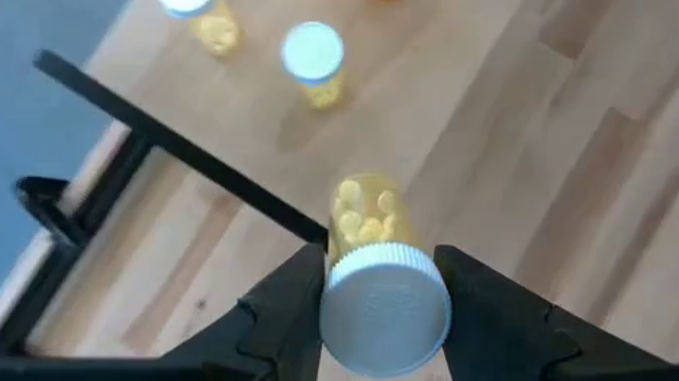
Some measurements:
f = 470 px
The white cap located at x=375, y=283 sits 8.7 centimeters from the camera.
The surface at x=650, y=207 sits 39.2 centimeters from the camera.
The surface at x=450, y=218 sits 39.8 centimeters from the camera.
The surface at x=164, y=99 sits 26.7 centimeters from the camera.
The surface at x=560, y=77 sits 40.6 centimeters from the camera.
The surface at x=518, y=134 sits 40.3 centimeters from the camera.
Of the surface at x=224, y=281 and the surface at x=109, y=78, the shallower in depth is the surface at x=109, y=78.
The distance from the surface at x=518, y=134 to the white cap located at x=375, y=283 is 35.5 centimeters.
